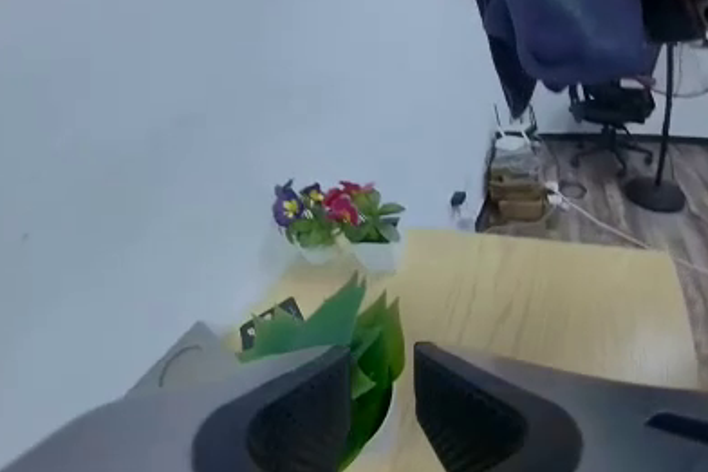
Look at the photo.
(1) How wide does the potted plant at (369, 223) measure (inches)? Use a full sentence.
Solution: In reality, the potted plant at (369, 223) is 3.6 in wide.
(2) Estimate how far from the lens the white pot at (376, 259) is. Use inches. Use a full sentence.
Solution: The distance from the camera to the white pot at (376, 259) is 16.4 in.
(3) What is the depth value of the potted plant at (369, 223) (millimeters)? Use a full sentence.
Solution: The camera is separated from the potted plant at (369, 223) by 386 mm.
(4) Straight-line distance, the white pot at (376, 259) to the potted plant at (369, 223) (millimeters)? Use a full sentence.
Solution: The direct distance between the white pot at (376, 259) and the potted plant at (369, 223) works out to 65 mm.
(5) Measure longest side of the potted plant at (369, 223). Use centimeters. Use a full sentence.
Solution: The physical length of the potted plant at (369, 223) comes to roughly 14.1 cm.
